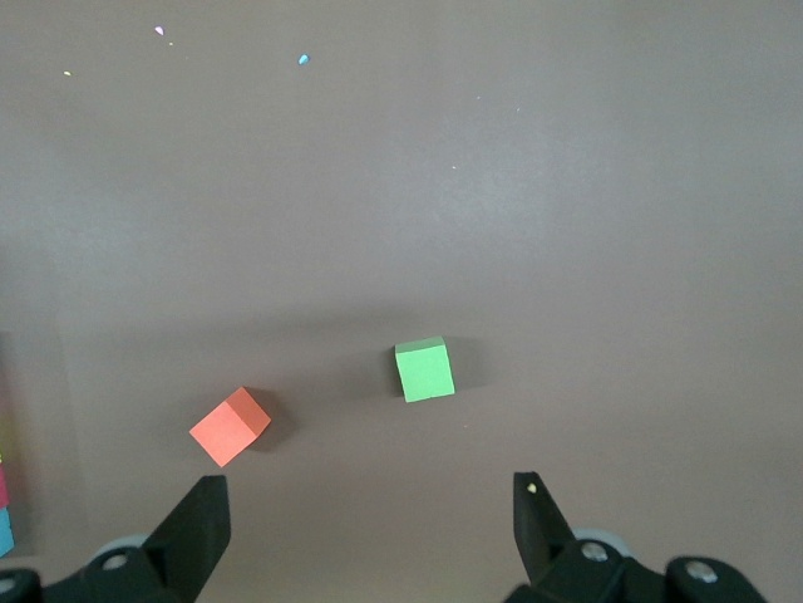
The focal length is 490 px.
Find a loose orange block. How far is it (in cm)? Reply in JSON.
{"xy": [230, 426], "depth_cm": 57.6}
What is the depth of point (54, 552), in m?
0.663
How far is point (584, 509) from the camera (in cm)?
64.2
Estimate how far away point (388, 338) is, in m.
0.619
